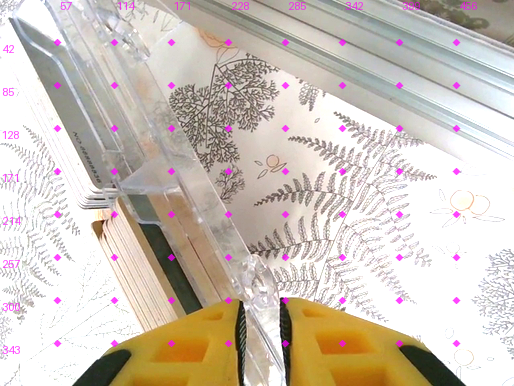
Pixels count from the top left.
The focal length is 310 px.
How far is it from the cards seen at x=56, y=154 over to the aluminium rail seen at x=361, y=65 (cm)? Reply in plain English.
The distance is about 15.0 centimeters.
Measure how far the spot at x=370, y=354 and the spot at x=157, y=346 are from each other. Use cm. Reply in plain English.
approx 4.3 centimeters
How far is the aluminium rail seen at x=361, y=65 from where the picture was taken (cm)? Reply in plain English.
It's roughly 16.4 centimeters from the lens.
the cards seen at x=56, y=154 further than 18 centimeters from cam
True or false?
false
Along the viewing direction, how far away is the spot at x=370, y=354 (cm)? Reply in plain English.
It's 6.0 centimeters away.
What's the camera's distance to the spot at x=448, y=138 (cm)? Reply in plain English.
15.5 centimeters, roughly.
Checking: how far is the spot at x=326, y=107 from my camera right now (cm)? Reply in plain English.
The spot at x=326, y=107 sits about 17.2 centimeters away.
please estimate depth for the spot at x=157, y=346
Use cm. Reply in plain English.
6.4 centimeters.
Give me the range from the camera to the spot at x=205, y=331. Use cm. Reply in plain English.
About 7.0 centimeters.
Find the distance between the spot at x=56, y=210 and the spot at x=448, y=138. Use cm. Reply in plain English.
I get 26.1 centimeters.
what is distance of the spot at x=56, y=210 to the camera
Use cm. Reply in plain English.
23.2 centimeters.
